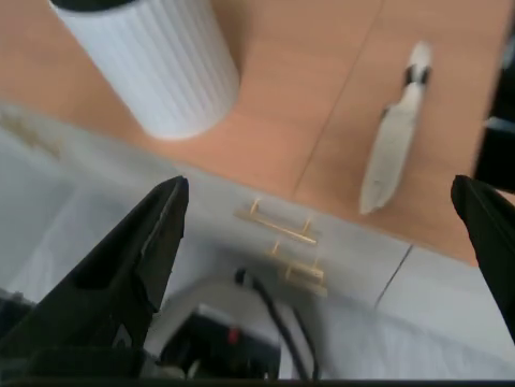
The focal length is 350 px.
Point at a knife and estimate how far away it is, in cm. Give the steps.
Location: (395, 145)
Edge pixels: (380, 124), (413, 134)
Apparent span = sqrt((413 - 380)^2 + (134 - 124)^2) = 34 px
Physical span: about 4.2 cm
Distance = focal length * physical span / apparent span = 350 * 4.2 / 34 = 43.2 cm
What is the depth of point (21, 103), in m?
0.532
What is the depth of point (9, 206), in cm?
117.5
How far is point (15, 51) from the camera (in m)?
0.587
